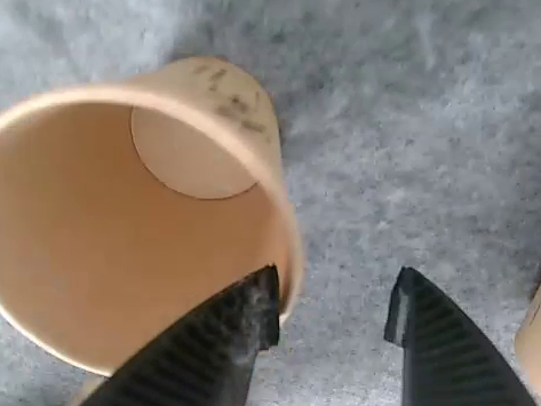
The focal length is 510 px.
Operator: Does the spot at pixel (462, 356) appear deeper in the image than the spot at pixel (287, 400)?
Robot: no
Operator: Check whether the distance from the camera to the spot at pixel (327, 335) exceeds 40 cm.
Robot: no
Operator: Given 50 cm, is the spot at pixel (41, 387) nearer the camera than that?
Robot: yes
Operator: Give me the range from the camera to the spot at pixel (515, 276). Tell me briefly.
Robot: Approximately 20.6 cm.
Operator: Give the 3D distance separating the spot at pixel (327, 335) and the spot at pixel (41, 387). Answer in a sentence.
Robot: That's roughly 15.4 cm.
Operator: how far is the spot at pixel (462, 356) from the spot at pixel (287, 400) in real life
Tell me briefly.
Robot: approx 18.1 cm
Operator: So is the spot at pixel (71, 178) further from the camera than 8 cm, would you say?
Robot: yes
